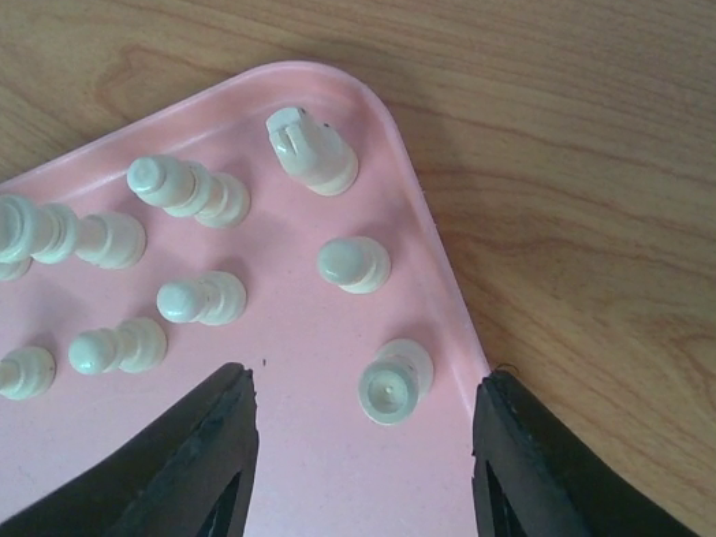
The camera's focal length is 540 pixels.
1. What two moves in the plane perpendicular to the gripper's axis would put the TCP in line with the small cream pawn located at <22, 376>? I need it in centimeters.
Left by 10.5 cm, then down by 4.3 cm
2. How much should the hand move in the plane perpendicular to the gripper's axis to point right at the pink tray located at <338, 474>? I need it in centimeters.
Left by 0.9 cm, then down by 5.6 cm
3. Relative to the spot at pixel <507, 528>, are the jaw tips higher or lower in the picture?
Higher
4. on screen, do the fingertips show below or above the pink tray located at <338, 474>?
Above
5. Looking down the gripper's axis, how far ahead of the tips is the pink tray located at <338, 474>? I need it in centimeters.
2.8 cm
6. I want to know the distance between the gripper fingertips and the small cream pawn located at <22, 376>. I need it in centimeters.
12.3 cm
